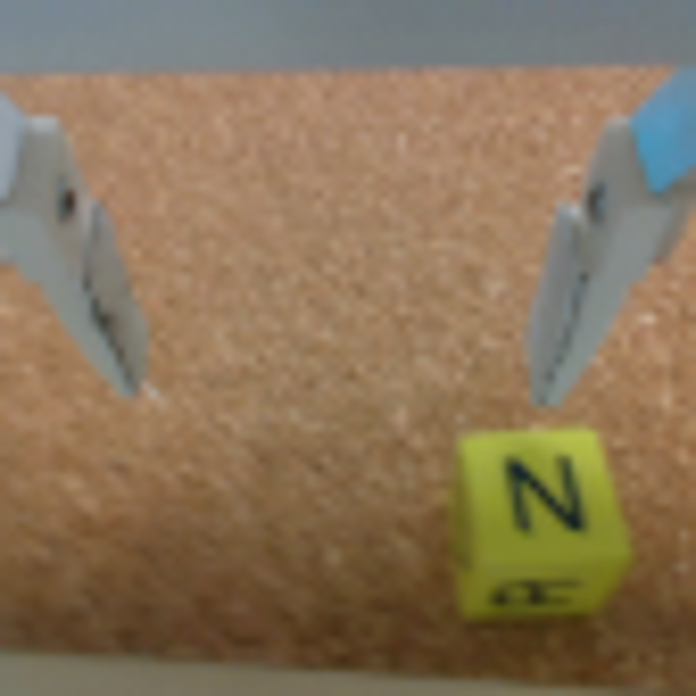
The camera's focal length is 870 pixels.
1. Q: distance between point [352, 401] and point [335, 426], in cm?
1.0 cm
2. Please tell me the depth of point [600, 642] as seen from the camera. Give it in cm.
21.9 cm
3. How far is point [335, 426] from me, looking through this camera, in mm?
257 mm
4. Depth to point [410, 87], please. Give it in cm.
35.8 cm
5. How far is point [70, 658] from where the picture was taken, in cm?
21.6 cm
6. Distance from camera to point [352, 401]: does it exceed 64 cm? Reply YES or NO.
NO
